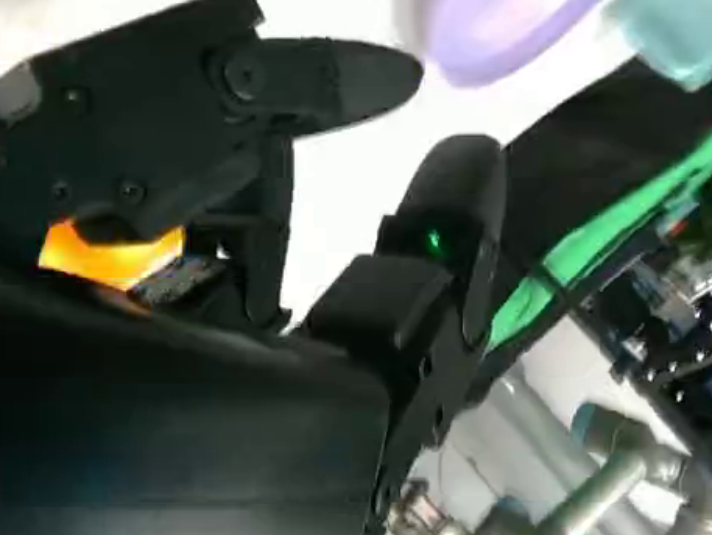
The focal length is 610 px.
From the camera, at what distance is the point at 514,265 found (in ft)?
3.068

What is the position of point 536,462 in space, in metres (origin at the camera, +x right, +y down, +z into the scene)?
(0.502, 0.540, 1.687)

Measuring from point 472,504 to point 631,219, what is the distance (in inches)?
43.46

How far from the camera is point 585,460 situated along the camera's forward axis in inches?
63.62

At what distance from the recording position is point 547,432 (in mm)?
1662

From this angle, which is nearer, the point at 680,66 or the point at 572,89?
the point at 680,66

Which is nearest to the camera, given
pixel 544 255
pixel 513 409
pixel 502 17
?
pixel 502 17

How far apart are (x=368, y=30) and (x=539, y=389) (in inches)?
63.48

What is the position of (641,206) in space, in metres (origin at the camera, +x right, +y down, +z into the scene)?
(0.490, -0.104, 1.011)

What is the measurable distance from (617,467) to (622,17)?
1130 mm

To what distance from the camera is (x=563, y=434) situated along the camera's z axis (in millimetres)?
1659

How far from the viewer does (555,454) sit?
5.383ft

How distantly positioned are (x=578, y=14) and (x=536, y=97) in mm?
161

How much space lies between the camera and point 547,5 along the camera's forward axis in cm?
38.4

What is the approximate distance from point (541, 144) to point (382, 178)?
61.9 centimetres

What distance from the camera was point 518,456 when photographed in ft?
5.664

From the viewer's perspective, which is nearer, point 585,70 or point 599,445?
point 585,70

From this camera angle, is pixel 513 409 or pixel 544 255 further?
pixel 513 409

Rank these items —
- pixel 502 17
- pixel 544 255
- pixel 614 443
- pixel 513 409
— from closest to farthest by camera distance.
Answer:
1. pixel 502 17
2. pixel 544 255
3. pixel 614 443
4. pixel 513 409

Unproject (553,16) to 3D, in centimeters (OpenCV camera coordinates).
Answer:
(13.3, -17.0, 39.3)

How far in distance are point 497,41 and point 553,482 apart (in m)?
1.547

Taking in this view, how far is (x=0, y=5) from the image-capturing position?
184 millimetres

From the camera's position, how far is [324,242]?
0.508 m
